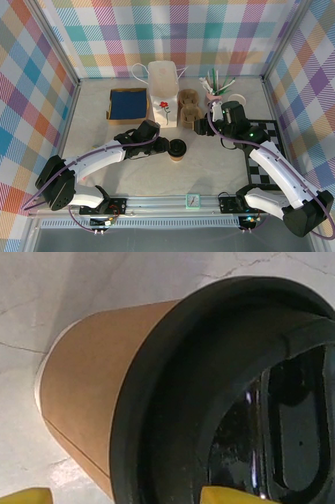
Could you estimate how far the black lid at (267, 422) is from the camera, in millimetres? The depth is 111 mm.
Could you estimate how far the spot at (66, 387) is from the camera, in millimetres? The depth is 155 mm.
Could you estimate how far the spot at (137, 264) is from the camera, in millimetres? The depth is 210 mm.
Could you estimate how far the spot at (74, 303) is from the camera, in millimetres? The depth is 193 mm.
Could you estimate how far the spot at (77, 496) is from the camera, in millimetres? The depth is 209 mm.
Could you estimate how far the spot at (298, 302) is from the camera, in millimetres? The depth is 127 mm.
